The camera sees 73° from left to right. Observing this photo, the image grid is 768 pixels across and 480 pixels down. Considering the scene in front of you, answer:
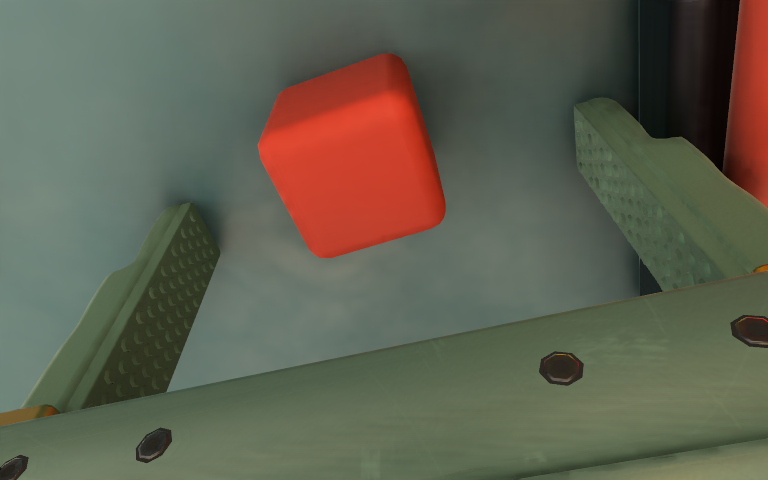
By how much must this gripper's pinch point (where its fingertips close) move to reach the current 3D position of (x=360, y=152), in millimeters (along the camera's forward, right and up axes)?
(-44, -4, 2)

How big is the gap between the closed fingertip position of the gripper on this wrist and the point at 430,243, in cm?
2.6

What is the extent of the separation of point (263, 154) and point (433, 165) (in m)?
0.037

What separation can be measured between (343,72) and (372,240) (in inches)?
1.61

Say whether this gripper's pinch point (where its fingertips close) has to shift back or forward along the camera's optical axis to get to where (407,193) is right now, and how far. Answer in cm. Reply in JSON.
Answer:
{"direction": "back", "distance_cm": 3.8}

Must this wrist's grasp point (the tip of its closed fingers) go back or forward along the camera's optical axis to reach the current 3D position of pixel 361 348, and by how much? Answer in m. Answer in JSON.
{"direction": "forward", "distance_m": 0.040}

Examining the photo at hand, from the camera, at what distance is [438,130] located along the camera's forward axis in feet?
0.467

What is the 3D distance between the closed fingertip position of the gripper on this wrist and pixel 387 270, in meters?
0.032

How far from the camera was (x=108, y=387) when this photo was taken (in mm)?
102

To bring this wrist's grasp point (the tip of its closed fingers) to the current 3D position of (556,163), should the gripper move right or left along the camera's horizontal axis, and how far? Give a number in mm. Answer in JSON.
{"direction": "right", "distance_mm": 50}

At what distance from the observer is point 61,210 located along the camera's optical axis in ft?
0.507

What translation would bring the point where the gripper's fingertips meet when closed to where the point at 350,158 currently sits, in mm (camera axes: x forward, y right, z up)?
(-44, -7, 1)

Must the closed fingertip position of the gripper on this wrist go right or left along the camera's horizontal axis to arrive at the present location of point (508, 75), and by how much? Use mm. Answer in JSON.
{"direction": "right", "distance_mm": 33}

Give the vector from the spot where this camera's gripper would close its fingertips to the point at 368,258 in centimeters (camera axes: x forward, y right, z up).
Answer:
(1.6, -0.5, -2.2)

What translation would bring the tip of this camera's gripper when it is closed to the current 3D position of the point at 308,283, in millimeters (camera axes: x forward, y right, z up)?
(21, -25, -31)

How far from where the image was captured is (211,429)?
0.212 ft

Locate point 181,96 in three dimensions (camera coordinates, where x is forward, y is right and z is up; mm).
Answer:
(135, -53, 37)

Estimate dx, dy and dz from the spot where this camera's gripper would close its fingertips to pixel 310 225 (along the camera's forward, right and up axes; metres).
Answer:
(-0.034, -0.016, -0.013)

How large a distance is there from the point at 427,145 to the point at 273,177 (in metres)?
0.034

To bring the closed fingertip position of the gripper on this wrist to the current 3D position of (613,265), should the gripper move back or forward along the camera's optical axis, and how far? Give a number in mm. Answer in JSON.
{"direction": "forward", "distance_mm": 20}
